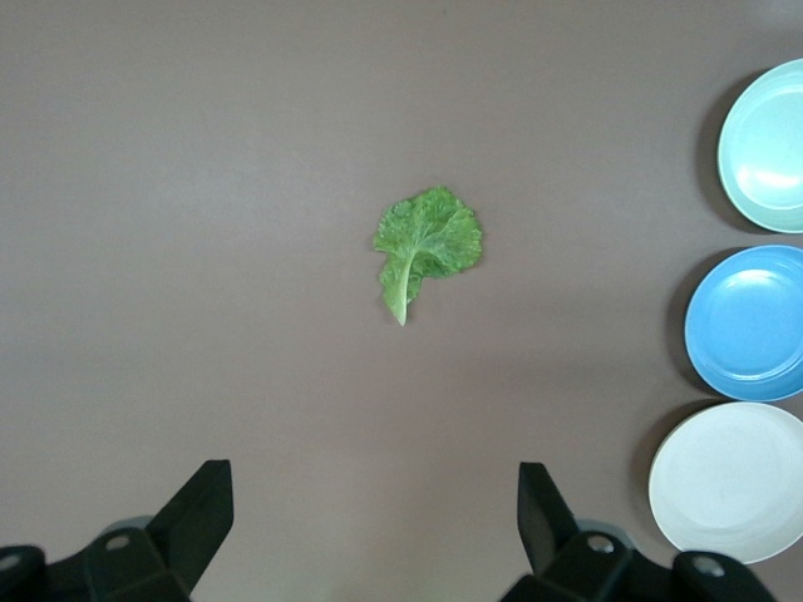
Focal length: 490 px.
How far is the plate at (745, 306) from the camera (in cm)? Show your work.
Real size ~ 18.9 cm
Opposite edges: (744, 251), (744, 399)
Size in the image = 399 - 251 = 148 px
Distance = focal length * real size / size in the image = 490 * 18.9 / 148 = 62.6 cm
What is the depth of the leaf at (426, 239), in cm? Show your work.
Real size ~ 14.1 cm
Opposite edges: (380, 279), (466, 206)
Size in the image = sqrt((466 - 380)**2 + (279 - 206)**2) = 113 px
Distance = focal length * real size / size in the image = 490 * 14.1 / 113 = 61.1 cm
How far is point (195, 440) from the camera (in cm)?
66.2
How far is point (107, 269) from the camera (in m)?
0.63
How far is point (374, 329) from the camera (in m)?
0.63
